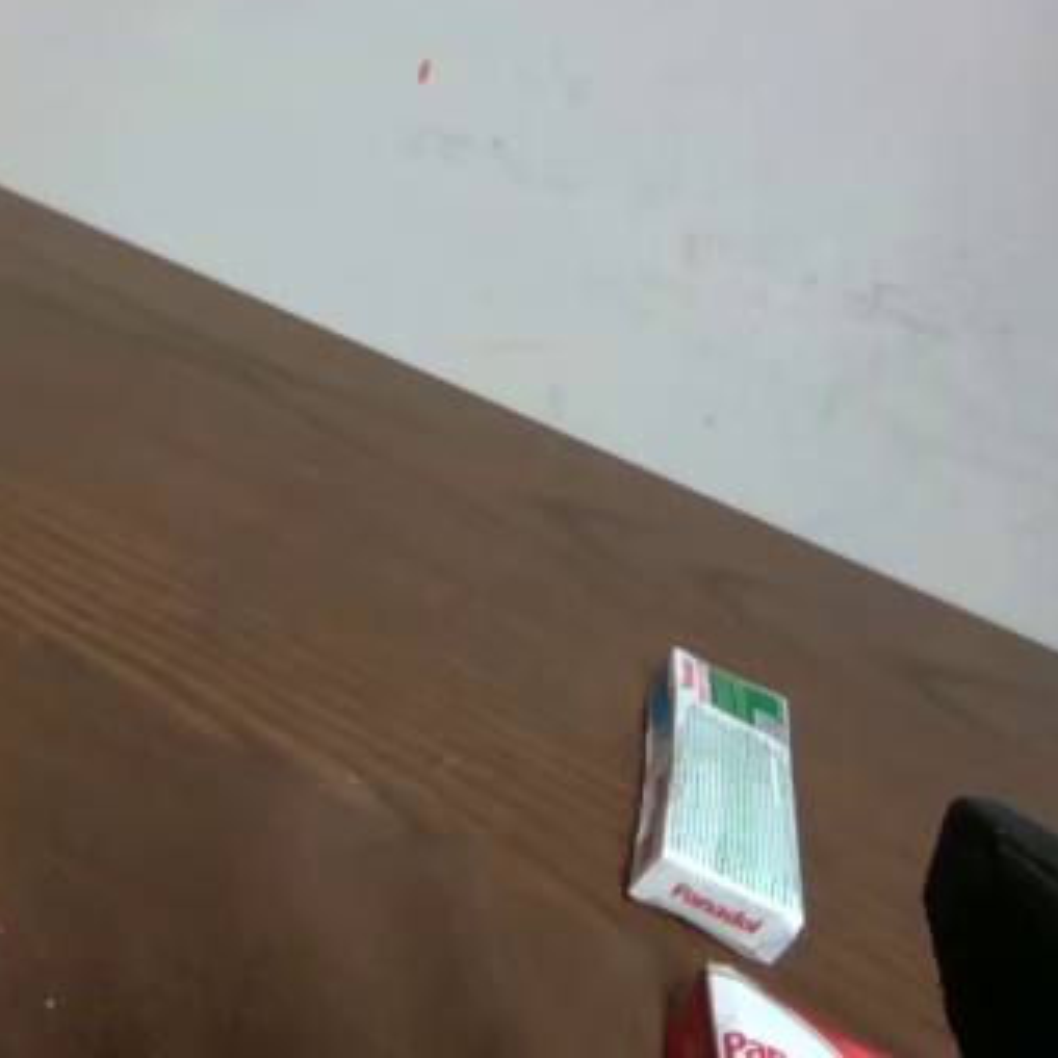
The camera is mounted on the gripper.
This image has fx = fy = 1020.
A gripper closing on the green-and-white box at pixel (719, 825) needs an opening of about 2.0in.
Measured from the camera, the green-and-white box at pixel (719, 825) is 12.9in away.
